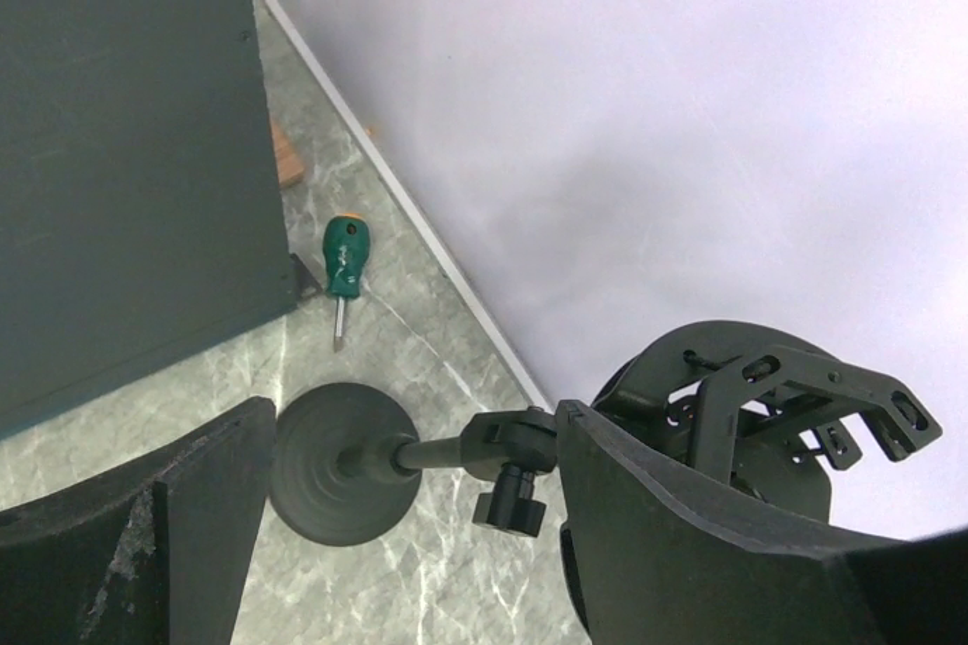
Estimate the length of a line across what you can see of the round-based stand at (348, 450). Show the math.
Real span ≈ 10.8 cm
Edge pixels: (337, 546), (356, 384)
Span in the image = sqrt((356 - 337)^2 + (546 - 384)^2) = 163 px
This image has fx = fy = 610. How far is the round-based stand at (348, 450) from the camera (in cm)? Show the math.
Distance = focal length * real span / span in the image = 610 * 10.8 / 163 = 40.4 cm
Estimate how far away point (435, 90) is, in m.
0.434
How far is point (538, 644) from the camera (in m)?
0.443
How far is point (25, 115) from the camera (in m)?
0.235
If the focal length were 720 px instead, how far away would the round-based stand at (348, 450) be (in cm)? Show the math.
Distance = focal length * real span / span in the image = 720 * 10.8 / 163 = 47.7 cm
